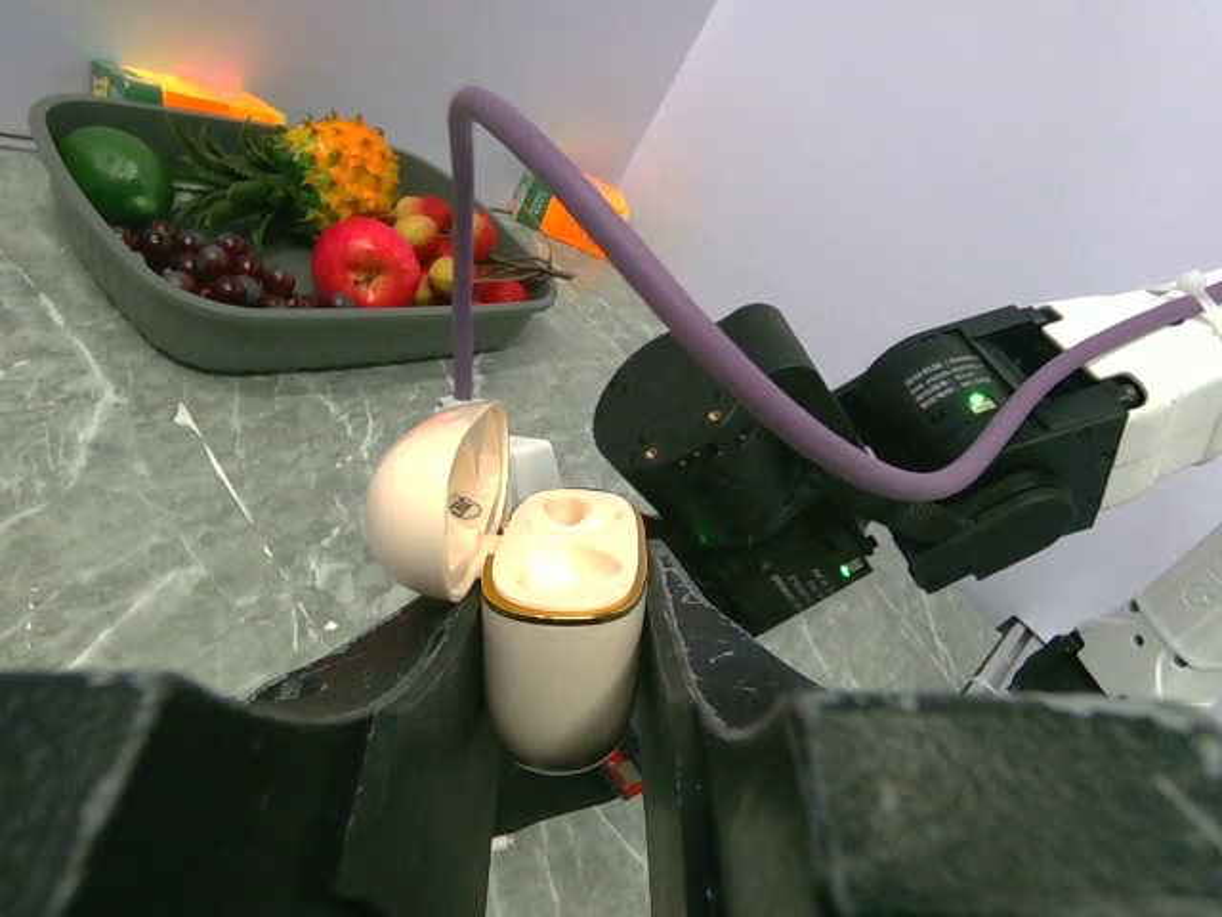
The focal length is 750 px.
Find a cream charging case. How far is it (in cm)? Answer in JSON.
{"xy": [562, 568], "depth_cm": 10.7}
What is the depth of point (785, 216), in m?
0.852
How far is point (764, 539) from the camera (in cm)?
26.0
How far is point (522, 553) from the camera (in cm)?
11.0
